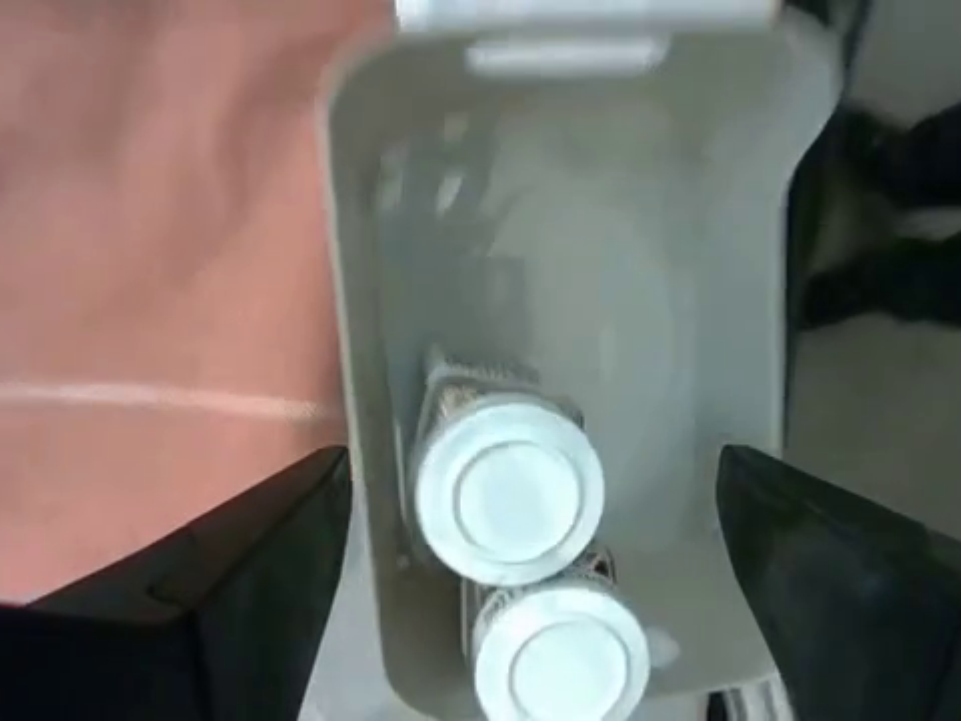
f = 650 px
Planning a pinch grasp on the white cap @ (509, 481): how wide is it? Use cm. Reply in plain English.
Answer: Edge to edge, the white cap @ (509, 481) spans 4.7 centimeters.
